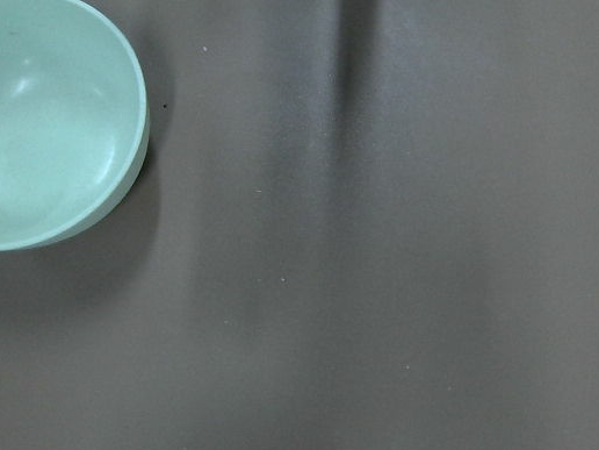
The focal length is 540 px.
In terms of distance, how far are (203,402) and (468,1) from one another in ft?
0.932

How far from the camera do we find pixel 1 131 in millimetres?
314

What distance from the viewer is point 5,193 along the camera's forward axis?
30.6 centimetres

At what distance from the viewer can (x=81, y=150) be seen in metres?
0.314

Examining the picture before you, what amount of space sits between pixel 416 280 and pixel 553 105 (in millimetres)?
135

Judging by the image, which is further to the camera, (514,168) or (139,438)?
(514,168)

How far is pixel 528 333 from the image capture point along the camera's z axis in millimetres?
289

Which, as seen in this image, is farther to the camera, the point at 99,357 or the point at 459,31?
the point at 459,31

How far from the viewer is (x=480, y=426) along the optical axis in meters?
0.280

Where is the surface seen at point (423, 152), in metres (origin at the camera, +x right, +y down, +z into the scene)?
(0.072, -0.042, 0.312)

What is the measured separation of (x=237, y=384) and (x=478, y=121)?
204 millimetres

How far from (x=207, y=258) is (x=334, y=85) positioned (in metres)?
0.127

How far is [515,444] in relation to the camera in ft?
0.909

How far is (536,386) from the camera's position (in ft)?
0.928

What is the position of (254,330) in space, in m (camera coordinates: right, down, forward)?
(-0.024, 0.058, 0.293)

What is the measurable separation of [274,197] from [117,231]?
0.090 metres

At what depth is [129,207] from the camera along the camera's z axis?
31.0 centimetres

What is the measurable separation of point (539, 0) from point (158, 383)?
32.0 centimetres

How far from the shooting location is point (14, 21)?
0.290 meters

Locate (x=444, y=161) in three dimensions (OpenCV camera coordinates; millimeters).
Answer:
(84, -37, 311)
